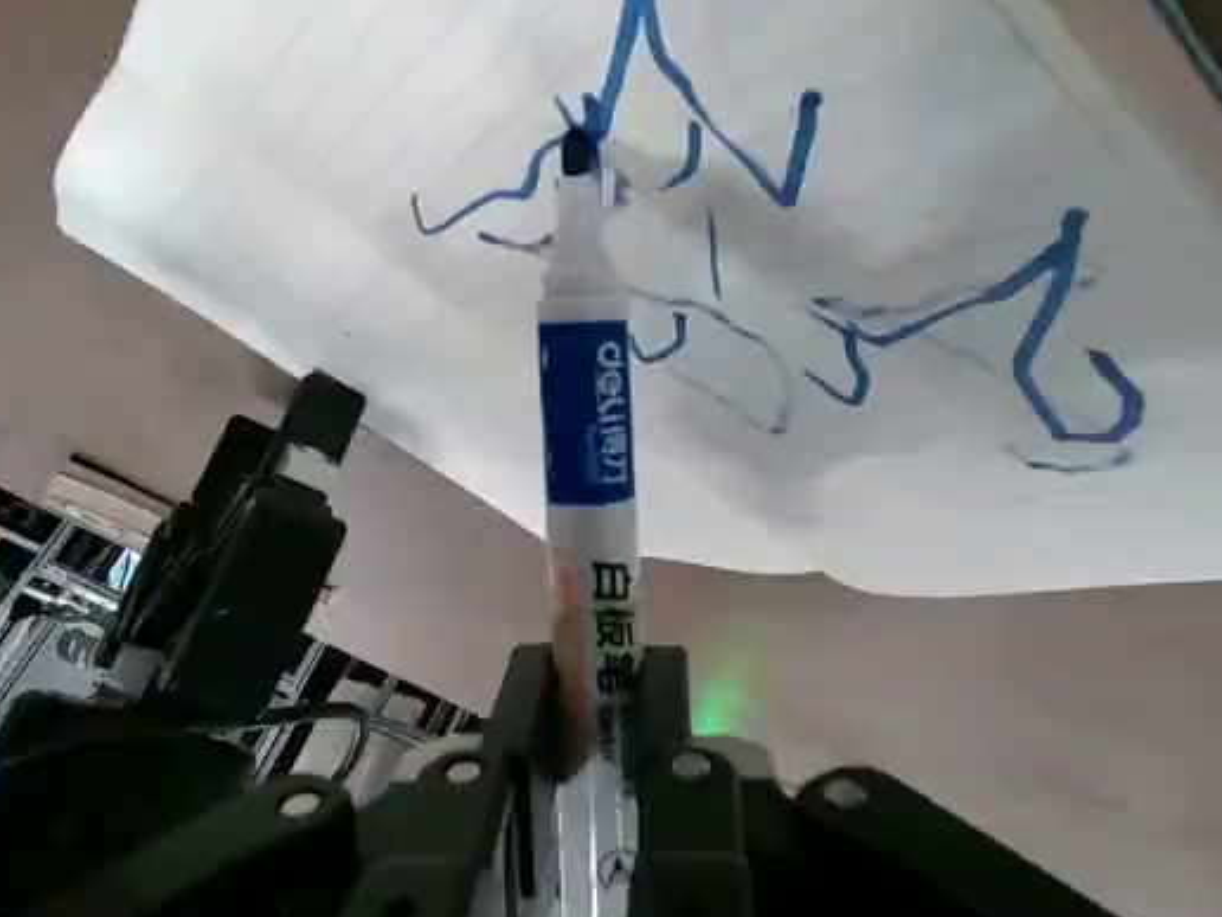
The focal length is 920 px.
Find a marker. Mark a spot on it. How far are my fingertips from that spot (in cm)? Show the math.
Where the fingertips would meet: at (606, 683), depth ≈ 15.6 cm
Marker: at (583, 309), depth ≈ 12.9 cm
Ahead = object depth − fingertip depth = 12.9 − 15.6 = -2.7 cm
Right of the fingertips ≈ -0.2 cm
Down from the fingertips ≈ -6.2 cm
Distance = √(ahead² + right² + down²) = √((-2.7)² + (-0.2)² + (-6.2)²) = 6.8 cm
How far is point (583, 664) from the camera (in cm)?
13.4
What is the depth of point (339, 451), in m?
0.290
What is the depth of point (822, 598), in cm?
30.9
